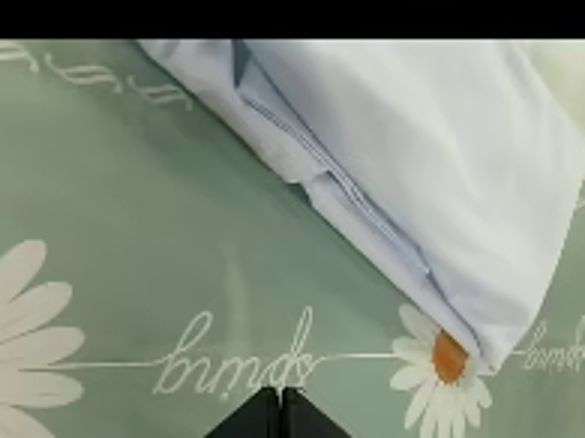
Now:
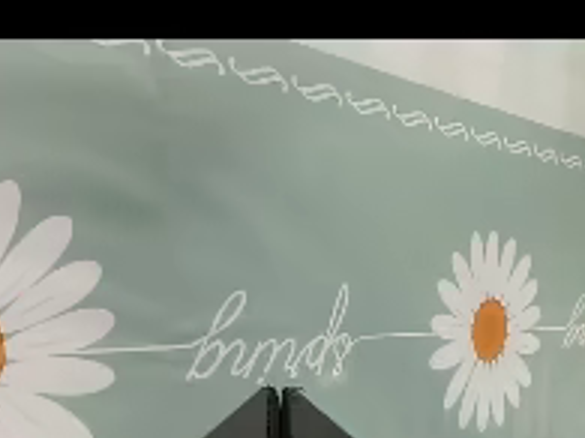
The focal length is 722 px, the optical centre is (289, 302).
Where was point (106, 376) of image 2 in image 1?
[75, 390]
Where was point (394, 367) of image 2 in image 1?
[355, 386]
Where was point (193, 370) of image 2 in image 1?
[159, 385]
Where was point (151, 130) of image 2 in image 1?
[122, 161]
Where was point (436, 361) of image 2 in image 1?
[397, 382]
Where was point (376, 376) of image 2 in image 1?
[338, 395]
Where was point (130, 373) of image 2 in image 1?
[98, 387]
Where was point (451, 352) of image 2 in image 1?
[412, 373]
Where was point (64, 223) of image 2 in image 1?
[38, 247]
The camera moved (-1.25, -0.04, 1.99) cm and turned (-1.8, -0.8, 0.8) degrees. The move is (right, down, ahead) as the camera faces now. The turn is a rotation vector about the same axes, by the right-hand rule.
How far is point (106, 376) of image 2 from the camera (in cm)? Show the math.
Match in image 1: (75, 390)
Lens distortion: small
Corrected for the turn = (75, 390) rotated by (1.8, 0.8, -0.8) degrees = (88, 370)
Shift in x = 88 - 106 = -18 px
Pixels from centre = 88 - 289 = -201 px
Depth = (focal length · move right - pixels from centre · move ahead) / shift = (722 · (-1.25) - (-201) · 1.99) / (-18) = (-902.5 - (-399.99)) / (-18) = -502.51 / (-18) = 27.9 cm
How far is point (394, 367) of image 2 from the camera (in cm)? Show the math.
Match in image 1: (355, 386)
Lens distortion: small
Corrected for the turn = (355, 386) rotated by (1.8, 0.8, -0.8) degrees = (366, 362)
Shift in x = 366 - 394 = -28 px
Pixels from centre = 366 - 289 = 77 px
Depth = (focal length · move right - pixels from centre · move ahead) / shift = (722 · (-1.25) - 77 · 1.99) / (-28) = (-902.5 - 153.23) / (-28) = -1055.73 / (-28) = 37.7 cm
